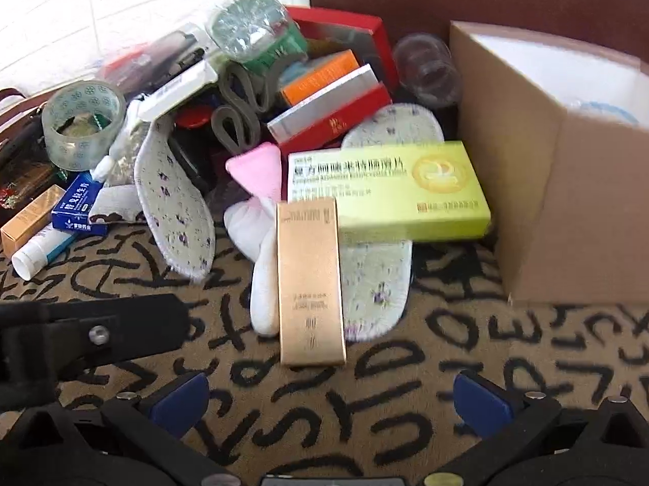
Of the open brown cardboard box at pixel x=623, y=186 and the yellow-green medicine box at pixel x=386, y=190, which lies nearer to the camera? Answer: Should be the open brown cardboard box.
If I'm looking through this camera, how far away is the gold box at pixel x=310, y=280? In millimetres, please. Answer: 177 millimetres, roughly.
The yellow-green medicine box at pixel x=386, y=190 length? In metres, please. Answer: around 0.117 metres
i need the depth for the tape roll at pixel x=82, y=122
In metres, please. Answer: That's 0.318 metres.
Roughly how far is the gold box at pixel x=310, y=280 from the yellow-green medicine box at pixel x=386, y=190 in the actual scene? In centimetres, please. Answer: roughly 7.7 centimetres
